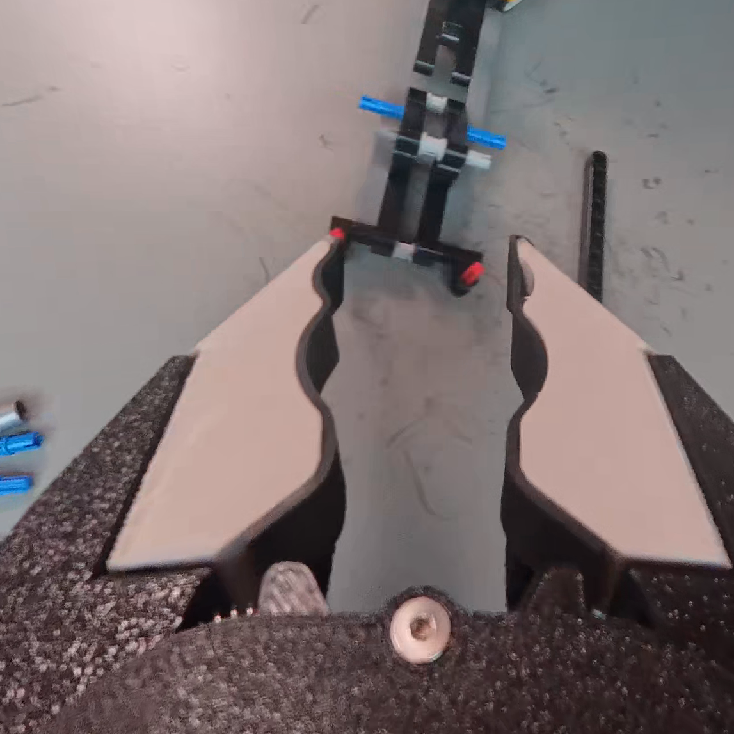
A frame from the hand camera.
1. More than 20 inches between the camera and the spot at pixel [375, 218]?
no
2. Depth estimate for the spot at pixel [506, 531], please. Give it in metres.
0.088 metres
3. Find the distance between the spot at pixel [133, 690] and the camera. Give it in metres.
0.055 metres
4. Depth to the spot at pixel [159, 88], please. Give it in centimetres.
20.2 centimetres
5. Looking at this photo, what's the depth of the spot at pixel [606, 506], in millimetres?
67 millimetres
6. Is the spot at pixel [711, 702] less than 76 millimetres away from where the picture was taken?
yes
